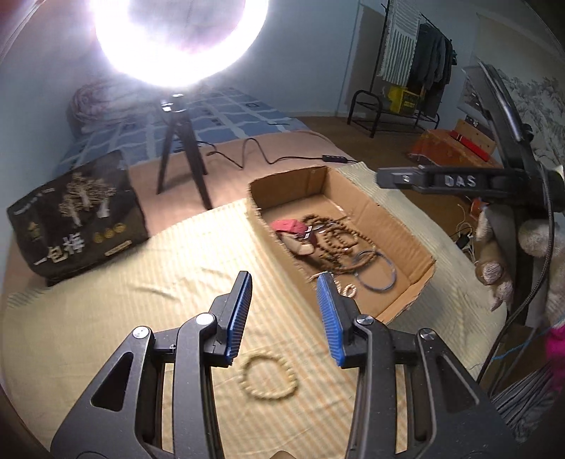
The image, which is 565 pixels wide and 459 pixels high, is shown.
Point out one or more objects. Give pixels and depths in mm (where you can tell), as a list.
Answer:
- small pale bead bracelet (268, 378)
- striped bedspread (106, 300): 211 mm
- red-strapped watch (292, 230): 264 mm

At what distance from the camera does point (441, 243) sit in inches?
14.63

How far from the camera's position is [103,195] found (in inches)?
8.71

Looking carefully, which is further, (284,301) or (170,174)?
(170,174)

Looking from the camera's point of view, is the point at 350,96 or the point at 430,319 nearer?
the point at 430,319

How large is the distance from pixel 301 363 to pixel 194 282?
0.547 ft

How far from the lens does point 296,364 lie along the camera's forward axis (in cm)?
20.3

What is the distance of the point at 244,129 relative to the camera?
684 millimetres

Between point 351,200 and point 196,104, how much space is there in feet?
3.15

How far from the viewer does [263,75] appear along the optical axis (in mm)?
1445

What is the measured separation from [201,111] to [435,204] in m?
1.39

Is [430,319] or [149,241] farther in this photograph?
[149,241]

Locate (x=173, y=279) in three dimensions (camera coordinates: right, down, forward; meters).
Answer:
(-0.147, 0.076, 0.258)

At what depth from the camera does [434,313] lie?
251 millimetres

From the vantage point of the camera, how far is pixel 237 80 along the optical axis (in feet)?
4.54

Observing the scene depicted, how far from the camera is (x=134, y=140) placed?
0.58 metres

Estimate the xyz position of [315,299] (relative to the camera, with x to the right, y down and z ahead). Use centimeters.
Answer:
(3.5, 8.2, 22.0)

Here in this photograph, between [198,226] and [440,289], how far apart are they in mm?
418
